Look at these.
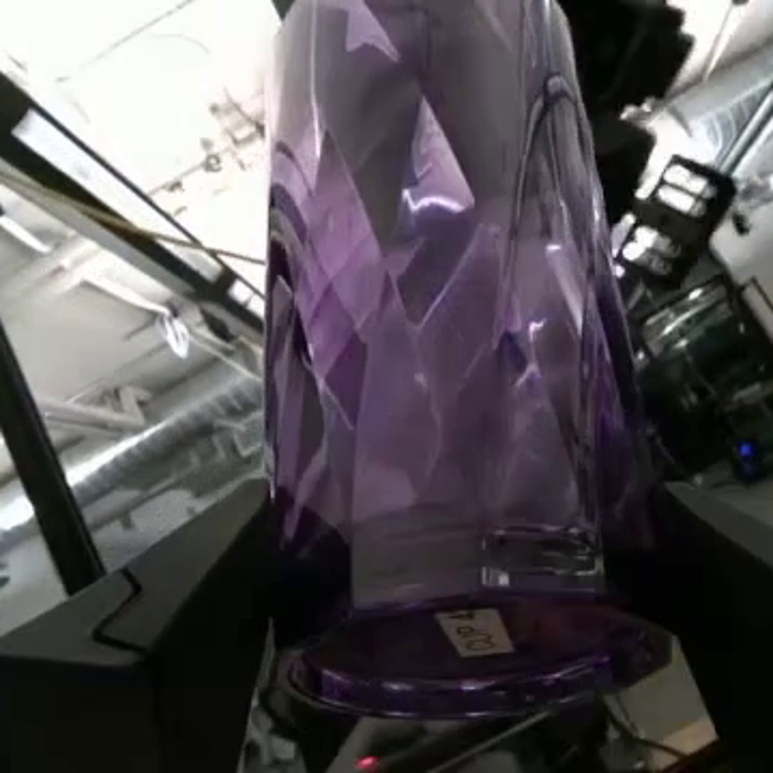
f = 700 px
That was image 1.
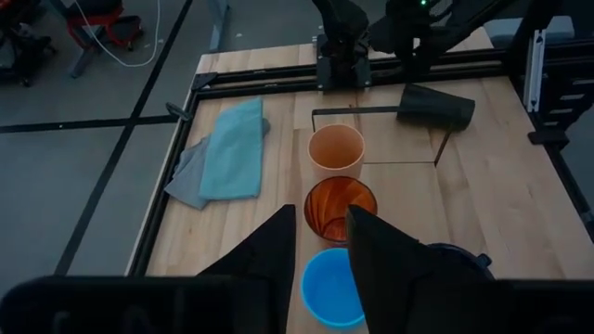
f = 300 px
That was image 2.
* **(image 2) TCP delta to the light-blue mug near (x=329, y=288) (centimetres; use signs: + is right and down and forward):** [+3.3, +24.6, +24.4]
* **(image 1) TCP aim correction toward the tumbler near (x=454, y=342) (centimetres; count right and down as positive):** [-0.5, -2.9]
